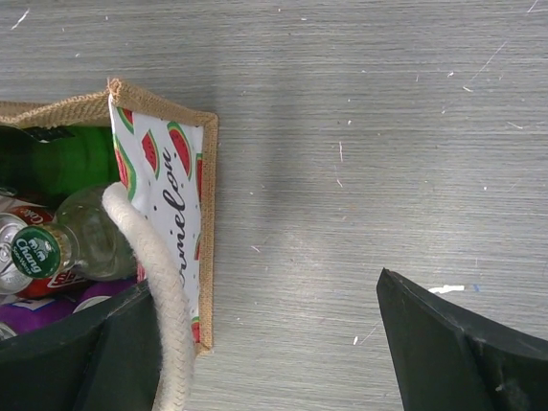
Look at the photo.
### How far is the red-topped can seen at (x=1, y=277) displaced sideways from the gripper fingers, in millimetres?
Left: 186 millimetres.

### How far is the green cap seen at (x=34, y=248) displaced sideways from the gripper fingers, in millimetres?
Left: 120 millimetres.

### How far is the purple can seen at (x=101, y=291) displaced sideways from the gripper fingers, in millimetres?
Left: 119 millimetres.

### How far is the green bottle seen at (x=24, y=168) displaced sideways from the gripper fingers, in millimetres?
Left: 148 millimetres.

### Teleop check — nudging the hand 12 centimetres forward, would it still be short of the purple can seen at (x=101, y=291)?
No.

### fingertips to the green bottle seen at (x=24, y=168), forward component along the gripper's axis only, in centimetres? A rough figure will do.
9 centimetres.

